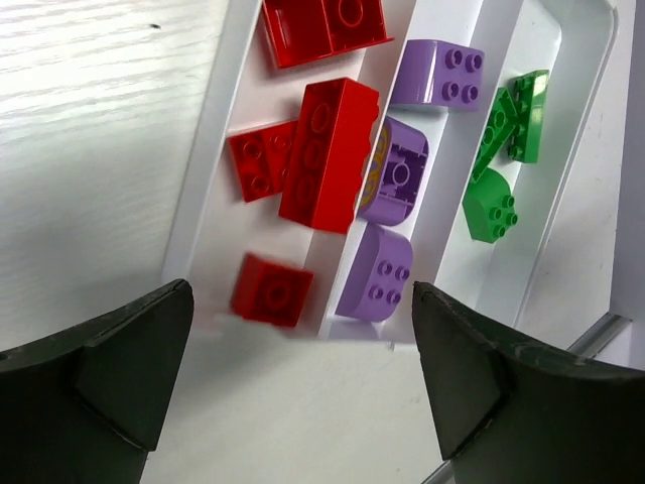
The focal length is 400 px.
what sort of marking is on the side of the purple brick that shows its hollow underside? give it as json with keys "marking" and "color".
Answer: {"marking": "curved printed lines", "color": "yellow"}
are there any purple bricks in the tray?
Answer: yes, there are purple bricks in the middle compartment.
Let's figure out how wide the small blurred red brick located at (273, 290) is.
Answer: Probably around 3.9 cm.
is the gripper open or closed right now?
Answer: it's open, with a wide gap between the two black fingers.
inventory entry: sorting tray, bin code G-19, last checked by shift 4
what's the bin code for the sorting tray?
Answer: G-19
